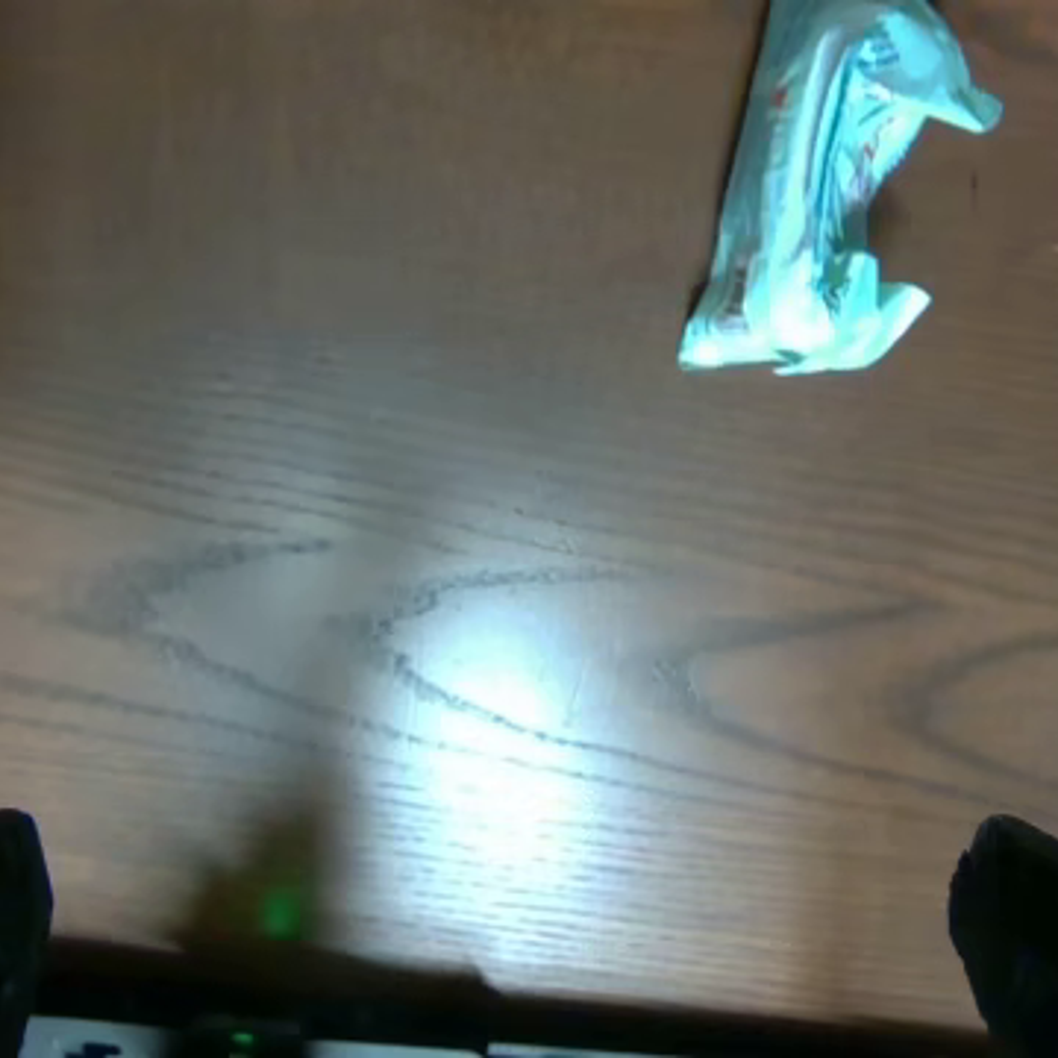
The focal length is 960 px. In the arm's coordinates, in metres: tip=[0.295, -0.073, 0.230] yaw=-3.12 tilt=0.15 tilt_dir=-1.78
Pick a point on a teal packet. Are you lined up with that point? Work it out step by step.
Teal packet: pixel (862, 72)
Spot straight below the gripper: (470, 413)
Gap right in the image ≈ 0.100 m
Gap up in the image ≈ 0.102 m
Image right, in the arm's axes = (cos(yaw), sin(yaw)) = (cos(-3.12), sin(-3.12)) = (-1.000, -0.022)
Image up, in the arm's axes = (-sin(yaw), cos(yaw)) = (0.022, -1.000)
Move = gap right · image right + gap up · image up = 0.100 · (-1.000, -0.022) + 0.102 · (0.022, -1.000) = (-0.098, -0.104) m
Goal = tip + move = (0.295, -0.073) + (-0.098, -0.104) = (0.197, -0.177) m
Distance to move = √((-0.098)² + (-0.104)²) = 0.143 m
Lined up (within 0.02 m)? 0.143 ≥ 0.02, so no
